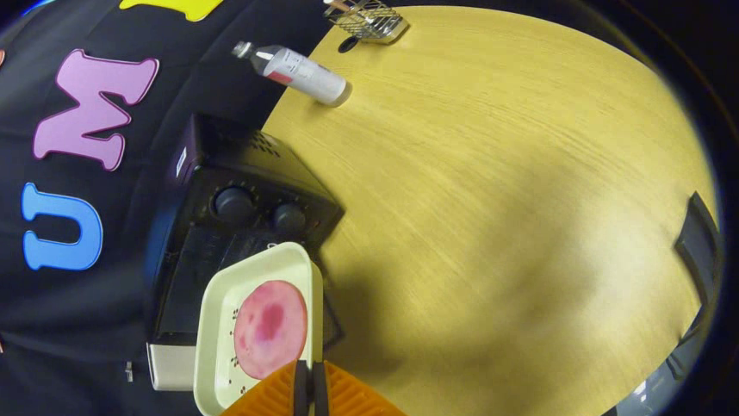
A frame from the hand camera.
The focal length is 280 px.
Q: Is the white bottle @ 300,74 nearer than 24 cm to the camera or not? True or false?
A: False.
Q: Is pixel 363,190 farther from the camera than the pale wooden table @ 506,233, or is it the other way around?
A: That would be pixel 363,190.
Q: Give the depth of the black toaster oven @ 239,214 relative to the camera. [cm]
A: The camera is 24.5 cm from the black toaster oven @ 239,214.
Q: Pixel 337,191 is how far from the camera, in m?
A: I'd say 0.392 m.
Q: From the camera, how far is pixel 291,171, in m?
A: Roughly 0.321 m from the viewpoint.
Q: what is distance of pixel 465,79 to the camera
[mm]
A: I'd estimate 294 mm.
